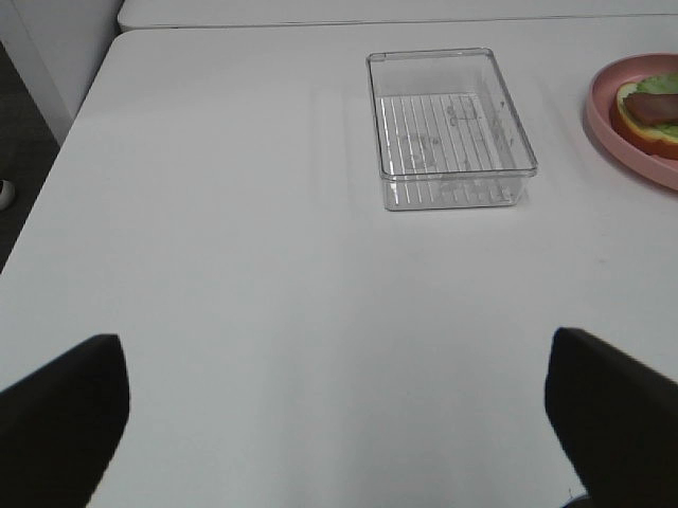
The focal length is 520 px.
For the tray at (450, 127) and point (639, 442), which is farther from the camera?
I think the tray at (450, 127).
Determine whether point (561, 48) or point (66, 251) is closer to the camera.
I'd say point (66, 251).
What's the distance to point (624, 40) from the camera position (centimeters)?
65.2cm or so.
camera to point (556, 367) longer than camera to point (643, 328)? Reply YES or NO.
NO
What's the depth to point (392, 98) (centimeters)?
Around 58.8cm.
